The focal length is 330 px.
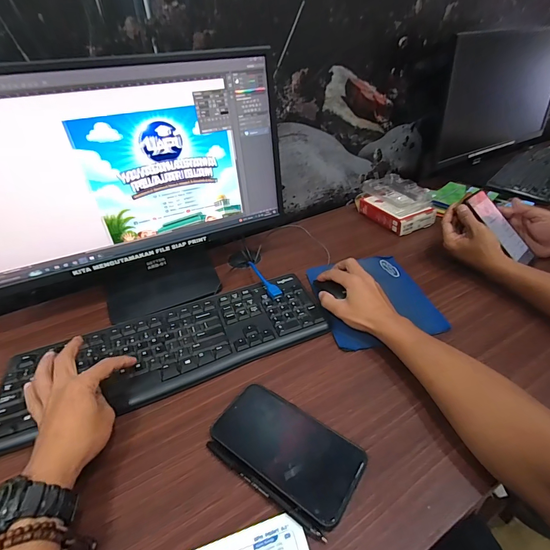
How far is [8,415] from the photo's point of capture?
0.418 metres

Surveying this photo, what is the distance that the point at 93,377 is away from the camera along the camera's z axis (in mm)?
386

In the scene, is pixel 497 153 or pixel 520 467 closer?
pixel 520 467

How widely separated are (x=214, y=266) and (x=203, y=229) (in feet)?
0.332

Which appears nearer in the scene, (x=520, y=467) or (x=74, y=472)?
(x=520, y=467)

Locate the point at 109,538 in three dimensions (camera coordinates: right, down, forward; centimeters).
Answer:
(-15.1, 24.2, 32.5)

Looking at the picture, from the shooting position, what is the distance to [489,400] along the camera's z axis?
1.073 ft

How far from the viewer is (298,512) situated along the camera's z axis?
0.319 m

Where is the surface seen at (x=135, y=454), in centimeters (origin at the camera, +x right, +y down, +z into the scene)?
(-15.3, 19.7, 38.4)

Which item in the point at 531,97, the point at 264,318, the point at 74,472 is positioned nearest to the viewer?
the point at 74,472

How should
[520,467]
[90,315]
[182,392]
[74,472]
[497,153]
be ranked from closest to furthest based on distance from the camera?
[520,467] < [74,472] < [182,392] < [90,315] < [497,153]

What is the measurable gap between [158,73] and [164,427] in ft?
1.511

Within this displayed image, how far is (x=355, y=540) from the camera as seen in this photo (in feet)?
0.999

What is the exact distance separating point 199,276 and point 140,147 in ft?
0.815

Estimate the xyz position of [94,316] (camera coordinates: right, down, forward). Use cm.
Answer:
(-30.5, 6.8, 58.7)

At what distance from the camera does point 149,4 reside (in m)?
0.506

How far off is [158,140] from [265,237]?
27.7cm

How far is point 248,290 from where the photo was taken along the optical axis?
570 mm

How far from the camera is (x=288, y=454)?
356 millimetres

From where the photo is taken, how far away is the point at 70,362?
41.1 centimetres

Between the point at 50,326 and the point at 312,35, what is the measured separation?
0.720 metres

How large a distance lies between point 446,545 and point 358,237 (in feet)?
1.755

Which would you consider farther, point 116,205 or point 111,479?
point 116,205
